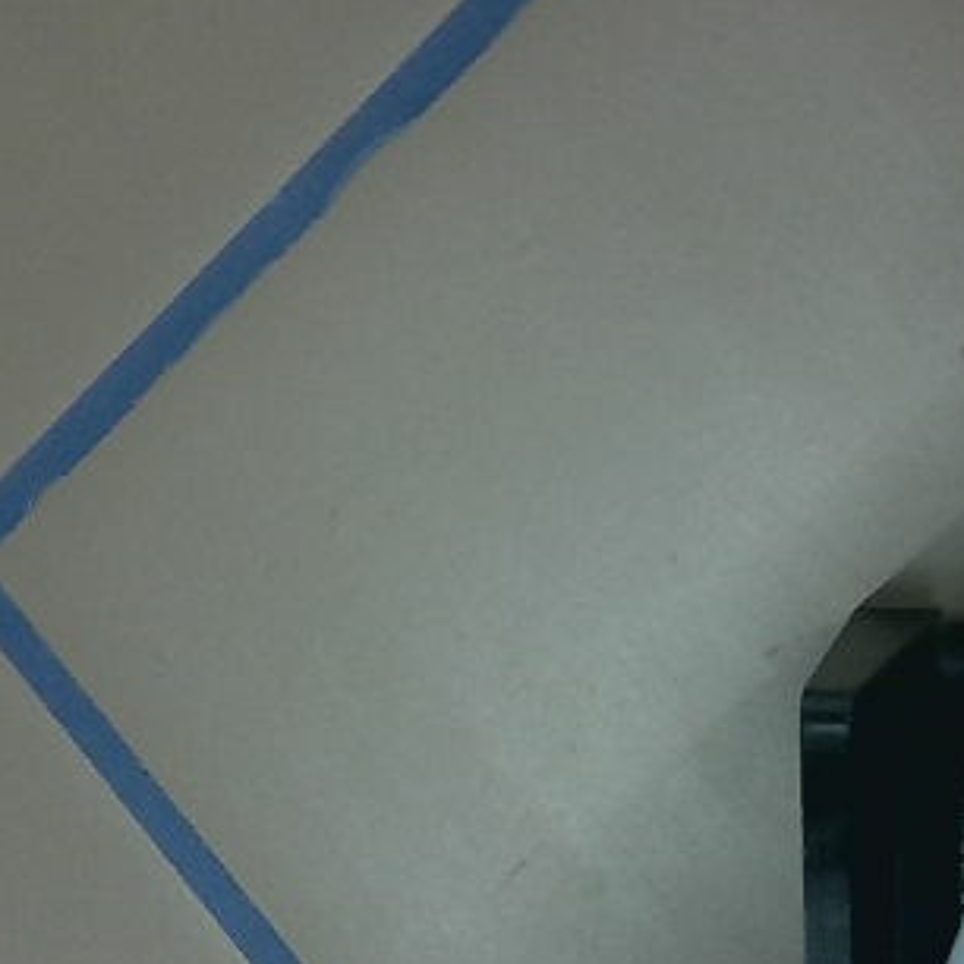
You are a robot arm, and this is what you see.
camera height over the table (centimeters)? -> 26.8 cm
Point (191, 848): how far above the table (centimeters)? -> 0.0 cm
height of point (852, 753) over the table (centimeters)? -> 7.9 cm
